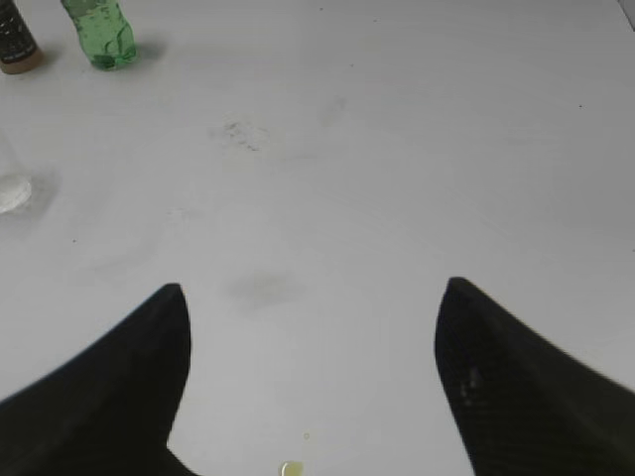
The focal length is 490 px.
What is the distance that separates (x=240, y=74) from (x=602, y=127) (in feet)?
1.23

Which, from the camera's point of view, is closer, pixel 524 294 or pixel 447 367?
pixel 447 367

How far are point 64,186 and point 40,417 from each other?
17.54 inches

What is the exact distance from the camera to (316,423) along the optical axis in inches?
12.37

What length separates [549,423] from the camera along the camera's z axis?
0.242 feet

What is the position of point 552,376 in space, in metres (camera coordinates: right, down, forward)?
(0.038, 0.025, 0.079)

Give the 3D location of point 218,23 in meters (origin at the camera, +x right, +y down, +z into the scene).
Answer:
(-0.128, -0.249, 0.619)

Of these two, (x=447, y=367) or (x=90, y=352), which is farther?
(x=447, y=367)

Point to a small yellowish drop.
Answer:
[290,468]

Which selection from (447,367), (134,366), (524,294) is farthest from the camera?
(524,294)

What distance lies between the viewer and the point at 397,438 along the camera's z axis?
30.6 centimetres

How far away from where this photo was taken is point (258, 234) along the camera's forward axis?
1.343ft

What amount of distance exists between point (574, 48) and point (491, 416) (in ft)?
1.82

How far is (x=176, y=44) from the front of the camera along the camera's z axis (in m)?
0.60

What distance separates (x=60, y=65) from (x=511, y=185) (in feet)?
1.72

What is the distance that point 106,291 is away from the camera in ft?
1.26

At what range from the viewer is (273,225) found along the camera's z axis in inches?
16.31

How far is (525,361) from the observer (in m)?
0.08
